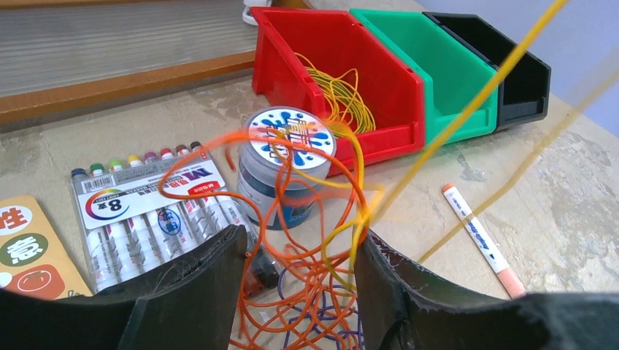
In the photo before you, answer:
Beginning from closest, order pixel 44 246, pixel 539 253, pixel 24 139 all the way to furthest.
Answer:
pixel 44 246 < pixel 24 139 < pixel 539 253

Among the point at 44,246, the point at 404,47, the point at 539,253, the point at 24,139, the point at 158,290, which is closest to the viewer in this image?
the point at 158,290

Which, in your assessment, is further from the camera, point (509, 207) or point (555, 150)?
point (555, 150)

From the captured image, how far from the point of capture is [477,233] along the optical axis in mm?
282

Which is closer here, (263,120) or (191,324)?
(191,324)

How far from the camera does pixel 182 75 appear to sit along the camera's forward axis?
29.8 centimetres

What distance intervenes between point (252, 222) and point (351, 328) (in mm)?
103

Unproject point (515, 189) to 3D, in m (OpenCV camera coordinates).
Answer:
(0.227, 0.013, 0.350)

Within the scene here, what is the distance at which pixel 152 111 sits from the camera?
292 mm

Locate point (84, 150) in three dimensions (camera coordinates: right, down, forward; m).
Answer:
(-0.183, -0.022, 0.247)

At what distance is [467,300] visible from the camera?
0.061 meters

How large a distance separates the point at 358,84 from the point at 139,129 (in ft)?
0.756

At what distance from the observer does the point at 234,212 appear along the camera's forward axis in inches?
9.11

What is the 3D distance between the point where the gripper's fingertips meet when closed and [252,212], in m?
0.092

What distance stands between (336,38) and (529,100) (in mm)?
275

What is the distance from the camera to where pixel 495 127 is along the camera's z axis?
365 mm

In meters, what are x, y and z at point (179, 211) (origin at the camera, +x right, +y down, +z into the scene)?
(-0.095, 0.024, 0.220)

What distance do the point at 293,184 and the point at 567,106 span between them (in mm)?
576

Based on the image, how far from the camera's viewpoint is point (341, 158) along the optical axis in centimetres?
25.9

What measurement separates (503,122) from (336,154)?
0.790ft

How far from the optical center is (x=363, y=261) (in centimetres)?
11.5

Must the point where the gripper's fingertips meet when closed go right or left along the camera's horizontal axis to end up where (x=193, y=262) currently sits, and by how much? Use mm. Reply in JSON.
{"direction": "left", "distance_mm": 28}

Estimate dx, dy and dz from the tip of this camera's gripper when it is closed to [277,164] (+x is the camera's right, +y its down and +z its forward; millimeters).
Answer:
(-15, -33, 45)

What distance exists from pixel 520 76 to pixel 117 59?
501mm

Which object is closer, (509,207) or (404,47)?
(509,207)

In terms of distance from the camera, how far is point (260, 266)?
20.9 centimetres

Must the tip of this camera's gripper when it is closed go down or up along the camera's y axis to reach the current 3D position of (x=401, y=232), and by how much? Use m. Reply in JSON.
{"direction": "down", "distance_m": 0.022}
